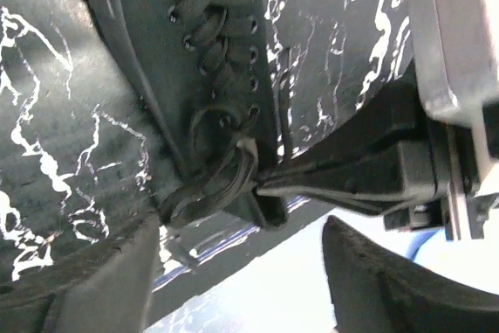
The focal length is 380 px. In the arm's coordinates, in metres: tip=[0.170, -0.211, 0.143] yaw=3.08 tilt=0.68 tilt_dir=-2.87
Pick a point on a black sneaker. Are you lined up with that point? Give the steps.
Black sneaker: pixel (176, 5)
Where the gripper would land if it went straight down: (112, 94)
Error right in the image ≈ 0.029 m
Error up in the image ≈ 0.056 m
Image right, in the arm's axes = (cos(yaw), sin(yaw)) = (cos(3.08), sin(3.08)) = (-0.998, 0.062)
Image up, in the arm's axes = (-sin(yaw), cos(yaw)) = (-0.062, -0.998)
Move = error right × image right + error up × image up = 0.029 × (-0.998, 0.062) + 0.056 × (-0.062, -0.998) = (-0.032, -0.054) m
Target = tip + move = (0.170, -0.211) + (-0.032, -0.054) = (0.138, -0.265) m
Distance to move = √((-0.032)² + (-0.054)²) = 0.063 m
Lined up (within 0.02 m)? 0.063 ≥ 0.02, so no
